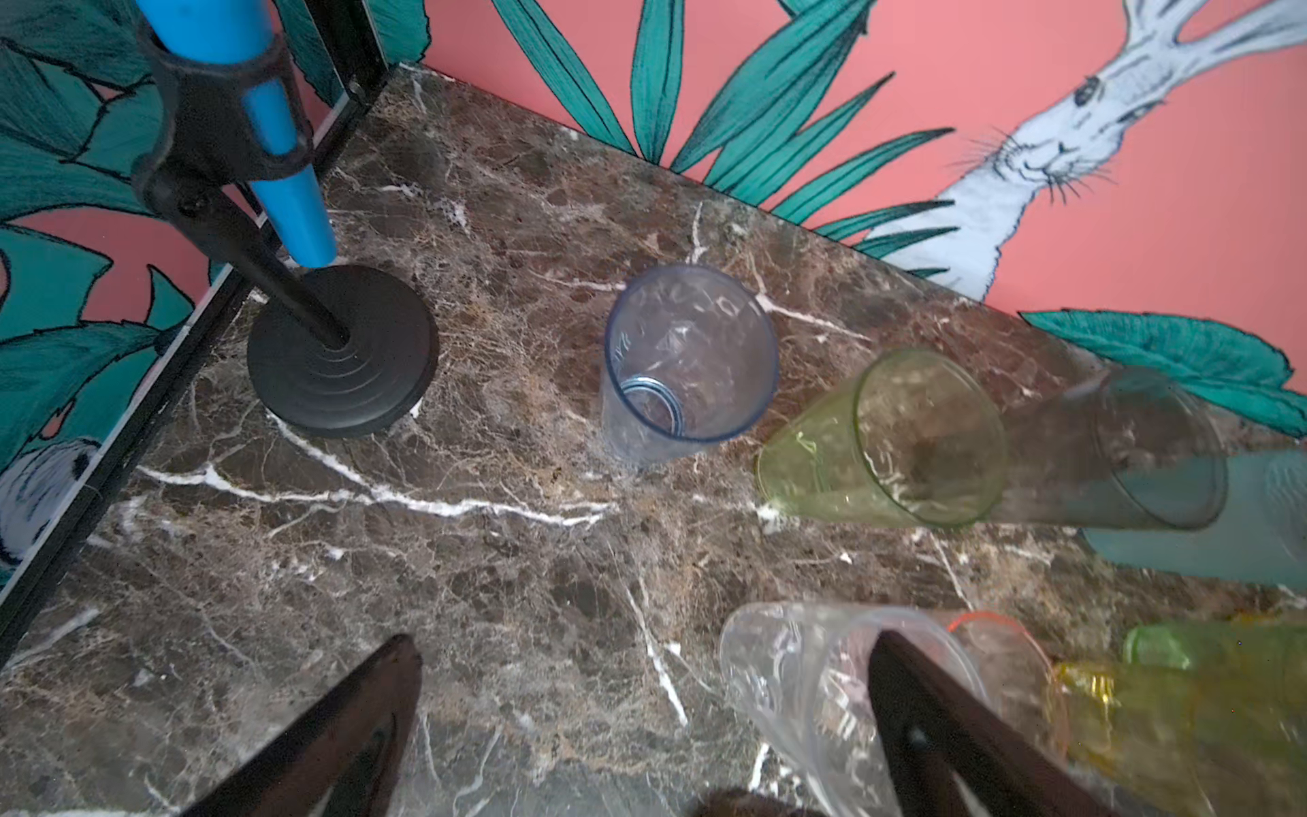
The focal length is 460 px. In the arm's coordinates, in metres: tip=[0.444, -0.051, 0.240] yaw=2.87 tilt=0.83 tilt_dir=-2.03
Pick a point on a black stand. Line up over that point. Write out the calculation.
Black stand: at (342, 353)
Spot straight below the gripper: (570, 599)
Offset right in the picture ≈ -0.154 m
Offset up in the picture ≈ 0.142 m
Picture right, in the arm's axes = (cos(yaw), sin(yaw)) = (cos(2.87), sin(2.87)) = (-0.963, 0.268)
Picture up, in the arm's axes = (-sin(yaw), cos(yaw)) = (-0.268, -0.963)
Move = offset right × picture right + offset up × picture up = -0.154 × (-0.963, 0.268) + 0.142 × (-0.268, -0.963) = (0.110, -0.178) m
New position = tip + move = (0.444, -0.051) + (0.110, -0.178) = (0.554, -0.229) m
Distance to move = √(0.110² + (-0.178)²) = 0.209 m
Lined up already (within 0.02 m)? 0.209 ≥ 0.02, so no
